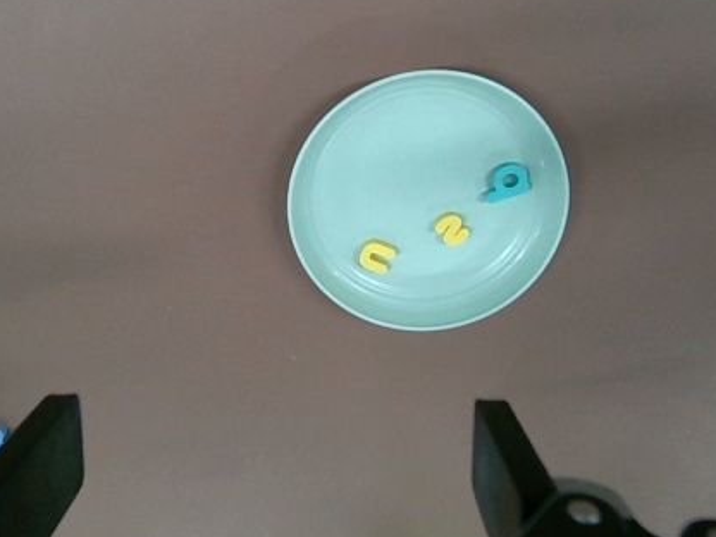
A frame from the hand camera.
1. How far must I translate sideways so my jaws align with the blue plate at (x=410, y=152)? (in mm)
Right 73 millimeters
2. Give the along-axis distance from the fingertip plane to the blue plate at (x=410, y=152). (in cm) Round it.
Around 32 centimeters
